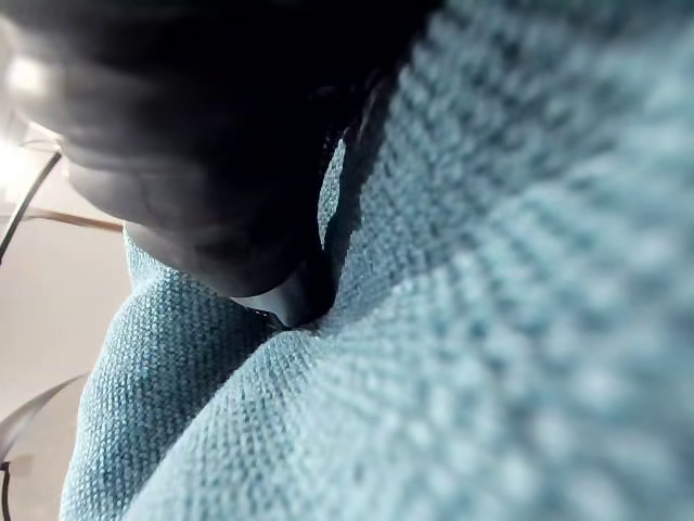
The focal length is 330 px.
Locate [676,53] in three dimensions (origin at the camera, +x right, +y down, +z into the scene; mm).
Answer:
(27, -17, 25)

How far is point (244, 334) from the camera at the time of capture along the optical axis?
0.286 feet

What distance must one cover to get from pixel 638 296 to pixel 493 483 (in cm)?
2.1

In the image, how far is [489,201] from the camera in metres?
0.04

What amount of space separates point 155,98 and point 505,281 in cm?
4.8

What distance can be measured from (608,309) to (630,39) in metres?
0.02

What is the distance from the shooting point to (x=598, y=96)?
1.23 inches

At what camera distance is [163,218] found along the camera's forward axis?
0.06 metres

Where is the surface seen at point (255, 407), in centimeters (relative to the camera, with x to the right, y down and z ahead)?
(-1.6, 2.5, 6.1)

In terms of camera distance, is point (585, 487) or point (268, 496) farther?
point (268, 496)

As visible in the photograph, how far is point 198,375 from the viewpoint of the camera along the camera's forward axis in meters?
0.08

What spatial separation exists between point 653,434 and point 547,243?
18 mm

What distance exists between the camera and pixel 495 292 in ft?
0.12

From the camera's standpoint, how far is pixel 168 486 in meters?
0.06

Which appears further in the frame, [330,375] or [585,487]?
[330,375]

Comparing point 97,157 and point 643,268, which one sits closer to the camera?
point 643,268

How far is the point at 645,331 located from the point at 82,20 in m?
0.06

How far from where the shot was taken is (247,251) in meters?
0.06

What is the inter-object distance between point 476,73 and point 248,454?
6.6 cm

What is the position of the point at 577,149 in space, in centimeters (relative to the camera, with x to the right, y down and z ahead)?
(2.4, -1.2, 3.3)

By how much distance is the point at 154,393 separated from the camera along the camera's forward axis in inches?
3.05
